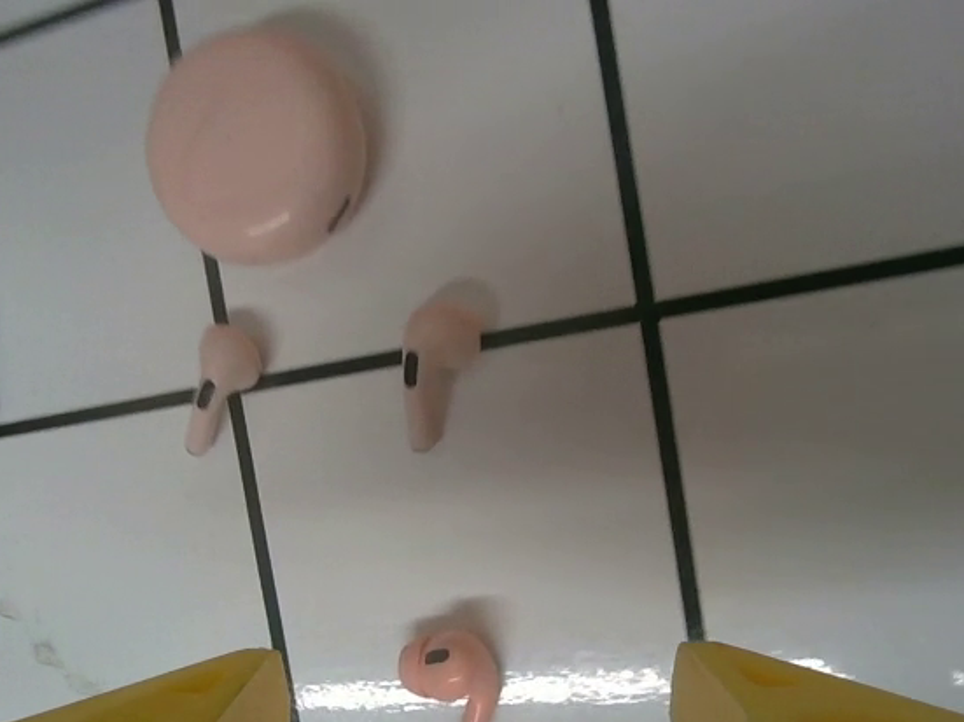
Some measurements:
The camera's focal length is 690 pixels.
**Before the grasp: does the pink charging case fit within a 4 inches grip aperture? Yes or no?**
Yes.

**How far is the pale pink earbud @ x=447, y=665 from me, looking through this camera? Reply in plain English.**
It's roughly 6.0 inches from the lens.

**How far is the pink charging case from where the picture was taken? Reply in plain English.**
The depth is 5.5 inches.

